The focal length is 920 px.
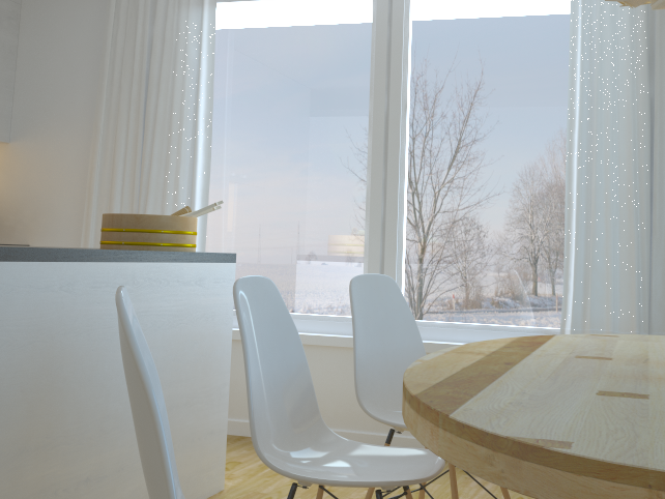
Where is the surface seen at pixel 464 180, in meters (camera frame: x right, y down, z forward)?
(0.68, -0.35, 4.69)

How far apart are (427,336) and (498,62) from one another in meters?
1.45

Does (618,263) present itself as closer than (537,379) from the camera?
No

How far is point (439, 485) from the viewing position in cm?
405

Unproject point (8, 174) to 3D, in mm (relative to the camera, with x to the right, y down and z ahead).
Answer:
(-1926, -450, 5499)

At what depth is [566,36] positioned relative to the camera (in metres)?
4.53

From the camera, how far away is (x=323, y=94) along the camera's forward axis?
4955 millimetres

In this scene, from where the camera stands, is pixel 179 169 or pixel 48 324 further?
pixel 179 169

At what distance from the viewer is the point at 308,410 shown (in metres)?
2.48

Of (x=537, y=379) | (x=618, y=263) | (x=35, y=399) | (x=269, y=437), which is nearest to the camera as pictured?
(x=537, y=379)

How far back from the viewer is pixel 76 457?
2.87 metres

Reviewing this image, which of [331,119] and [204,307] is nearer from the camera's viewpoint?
[204,307]

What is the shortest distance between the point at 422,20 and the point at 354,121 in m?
0.65

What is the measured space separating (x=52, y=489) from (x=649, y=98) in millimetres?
3066

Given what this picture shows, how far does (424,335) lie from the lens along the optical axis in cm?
472

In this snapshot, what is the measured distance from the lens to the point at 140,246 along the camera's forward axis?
355 cm

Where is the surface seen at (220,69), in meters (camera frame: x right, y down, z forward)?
(-0.64, -1.02, 5.16)

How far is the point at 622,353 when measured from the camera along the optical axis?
247 cm

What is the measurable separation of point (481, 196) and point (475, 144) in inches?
10.6

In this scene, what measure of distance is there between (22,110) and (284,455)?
3873 millimetres

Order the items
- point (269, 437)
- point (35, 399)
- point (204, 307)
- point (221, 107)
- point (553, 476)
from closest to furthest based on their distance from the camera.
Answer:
point (553, 476) → point (269, 437) → point (35, 399) → point (204, 307) → point (221, 107)

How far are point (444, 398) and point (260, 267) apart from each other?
351cm

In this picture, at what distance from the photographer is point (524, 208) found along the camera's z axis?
181 inches
